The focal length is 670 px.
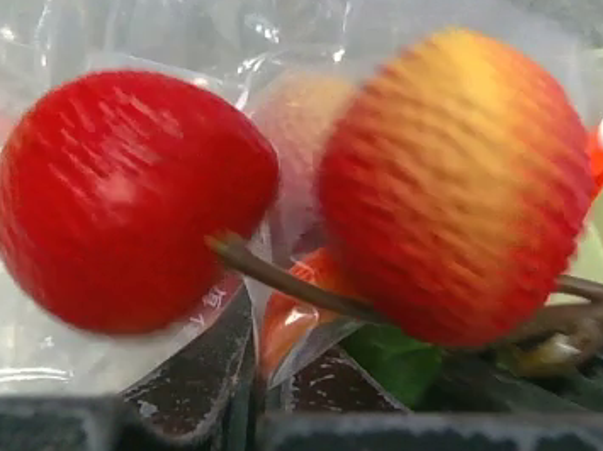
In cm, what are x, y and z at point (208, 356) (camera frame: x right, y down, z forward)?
(-1.4, 1.9, 9.9)

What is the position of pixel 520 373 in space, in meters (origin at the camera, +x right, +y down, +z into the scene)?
(0.043, 0.029, 0.131)

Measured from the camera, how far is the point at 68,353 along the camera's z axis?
295 millimetres

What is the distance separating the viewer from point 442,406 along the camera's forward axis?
0.131m

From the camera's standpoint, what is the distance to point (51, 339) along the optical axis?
294mm

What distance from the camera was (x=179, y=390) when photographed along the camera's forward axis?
8.5 centimetres

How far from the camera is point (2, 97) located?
32.2 centimetres

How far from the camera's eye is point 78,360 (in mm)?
294

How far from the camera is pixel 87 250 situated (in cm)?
12.3

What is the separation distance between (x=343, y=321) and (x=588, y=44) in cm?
47.4

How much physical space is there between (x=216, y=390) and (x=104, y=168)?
0.181 feet

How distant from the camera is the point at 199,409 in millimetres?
79

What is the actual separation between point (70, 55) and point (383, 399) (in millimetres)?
306

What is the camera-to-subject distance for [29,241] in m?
0.127

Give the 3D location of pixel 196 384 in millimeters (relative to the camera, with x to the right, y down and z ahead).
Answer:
(-14, 21, 88)
